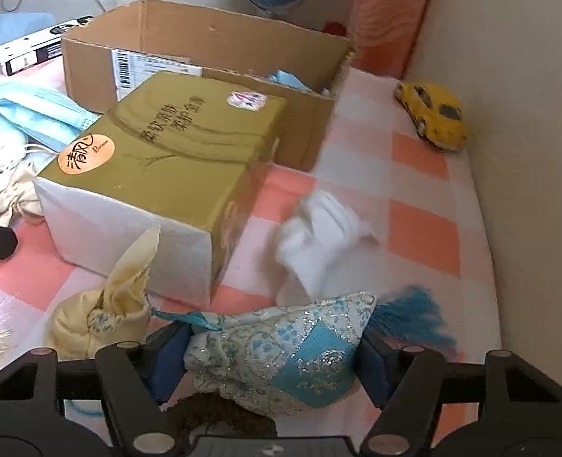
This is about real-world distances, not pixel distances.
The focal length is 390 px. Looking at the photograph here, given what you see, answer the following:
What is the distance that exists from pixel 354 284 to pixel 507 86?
0.811 ft

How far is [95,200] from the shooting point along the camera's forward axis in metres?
0.161

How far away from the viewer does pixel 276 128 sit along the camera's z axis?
0.768 ft

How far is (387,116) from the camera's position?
0.388 metres

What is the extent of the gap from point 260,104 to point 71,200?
12.4 centimetres

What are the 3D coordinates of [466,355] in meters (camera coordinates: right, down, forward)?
(0.106, 0.071, 0.200)

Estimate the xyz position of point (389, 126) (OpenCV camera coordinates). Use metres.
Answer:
(0.107, -0.100, 0.371)

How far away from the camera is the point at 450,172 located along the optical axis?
333 mm

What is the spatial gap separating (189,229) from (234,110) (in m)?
0.093

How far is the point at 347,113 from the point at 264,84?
14.7 cm

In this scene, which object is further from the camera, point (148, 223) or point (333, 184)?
point (333, 184)

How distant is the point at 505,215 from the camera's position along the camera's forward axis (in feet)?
0.873

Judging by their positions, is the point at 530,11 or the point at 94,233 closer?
the point at 94,233

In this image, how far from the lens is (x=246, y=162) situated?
19.2 centimetres

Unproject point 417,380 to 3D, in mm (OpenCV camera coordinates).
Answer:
(29, 33, 78)

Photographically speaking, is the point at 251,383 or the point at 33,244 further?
the point at 33,244

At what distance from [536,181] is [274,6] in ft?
3.276

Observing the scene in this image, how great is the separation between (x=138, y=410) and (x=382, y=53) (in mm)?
888

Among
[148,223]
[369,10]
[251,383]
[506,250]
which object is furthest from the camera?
[369,10]

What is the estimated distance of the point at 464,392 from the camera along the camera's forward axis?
80 mm

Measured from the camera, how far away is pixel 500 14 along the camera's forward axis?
0.336 m

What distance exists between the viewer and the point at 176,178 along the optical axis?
0.173 meters

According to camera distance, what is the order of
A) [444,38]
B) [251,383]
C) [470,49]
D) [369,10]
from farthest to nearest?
[369,10] > [444,38] > [470,49] > [251,383]
